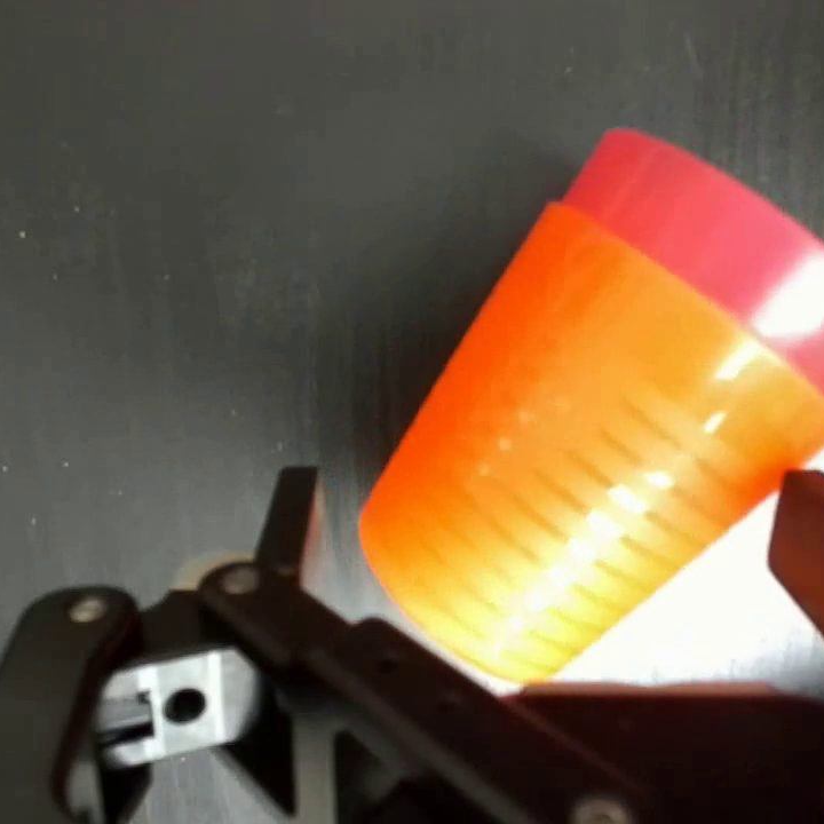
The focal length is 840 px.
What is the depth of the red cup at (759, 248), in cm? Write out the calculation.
True size ≈ 1.7 cm
Edges: (719, 305), (785, 214)
Size in the image = √((785 - 719)² + (305 - 214)²) = 112 px
Distance from the camera = focal length · true size / size in the image = 840 · 1.7 / 112 = 12.8 cm
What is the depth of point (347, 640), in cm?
9.5
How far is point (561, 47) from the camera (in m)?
0.209
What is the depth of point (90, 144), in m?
0.214
